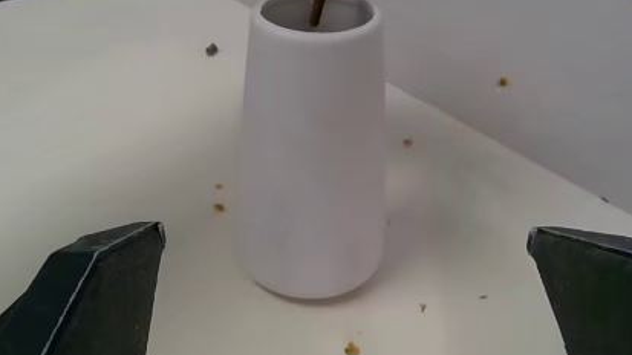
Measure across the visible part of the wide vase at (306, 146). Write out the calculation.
Physical size ≈ 6.5 cm
Opposite edges: (241, 146), (384, 146)
Apparent size = 384 − 241 = 143 px
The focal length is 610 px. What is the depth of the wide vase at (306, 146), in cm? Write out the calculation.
Distance from the camera = focal length × physical size / apparent size = 610 × 6.5 / 143 = 27.7 cm
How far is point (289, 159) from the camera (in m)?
0.259
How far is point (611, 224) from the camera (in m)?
0.359
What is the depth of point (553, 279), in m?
0.097
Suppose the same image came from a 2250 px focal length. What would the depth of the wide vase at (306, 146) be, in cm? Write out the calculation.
Distance from the camera = focal length × physical size / apparent size = 2250 × 6.5 / 143 = 102.3 cm
